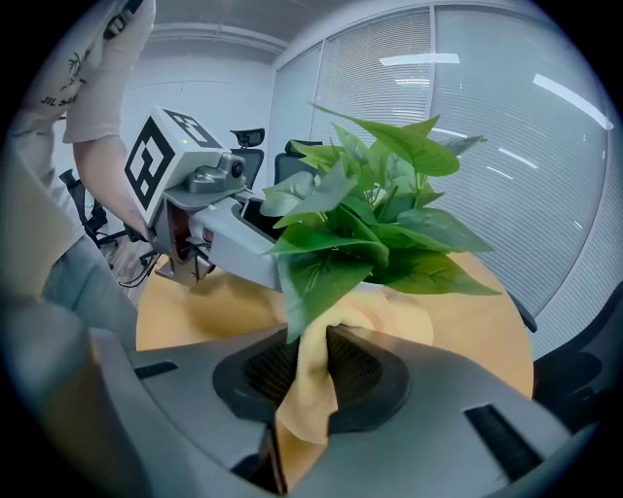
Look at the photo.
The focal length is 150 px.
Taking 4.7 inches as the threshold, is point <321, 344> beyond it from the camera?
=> No.
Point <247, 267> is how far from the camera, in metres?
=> 0.097 metres.
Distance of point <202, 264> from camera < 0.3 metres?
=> Yes.
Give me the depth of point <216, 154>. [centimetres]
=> 10.7 centimetres.
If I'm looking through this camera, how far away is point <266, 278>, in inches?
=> 3.8 inches.
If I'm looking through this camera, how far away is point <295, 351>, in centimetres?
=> 8.7 centimetres.
